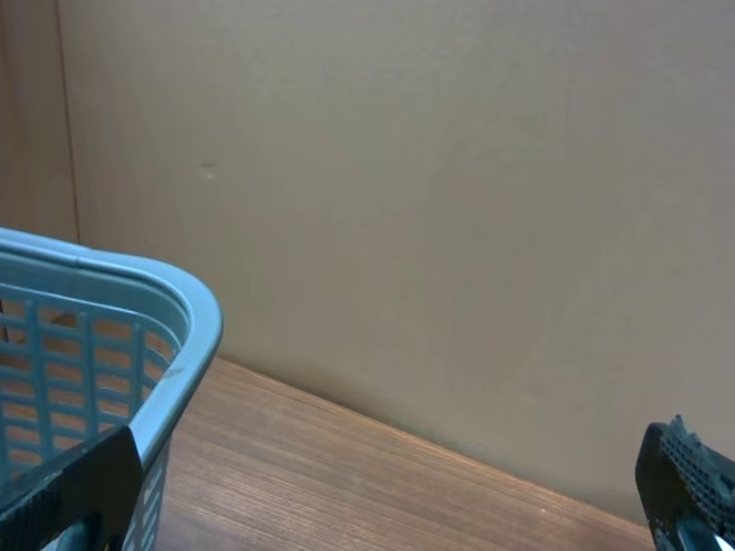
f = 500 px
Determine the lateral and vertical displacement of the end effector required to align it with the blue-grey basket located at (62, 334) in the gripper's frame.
Left 21.9 cm and down 10.6 cm.
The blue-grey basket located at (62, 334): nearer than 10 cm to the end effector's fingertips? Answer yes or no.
No.
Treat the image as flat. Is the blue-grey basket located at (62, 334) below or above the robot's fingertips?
Above.
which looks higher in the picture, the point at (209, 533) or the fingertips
The fingertips.
